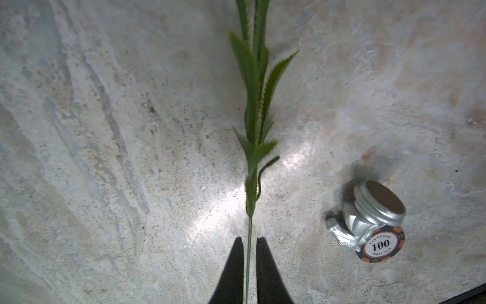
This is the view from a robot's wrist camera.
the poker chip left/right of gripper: right
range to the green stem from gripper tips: 5 cm
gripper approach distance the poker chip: 3 cm
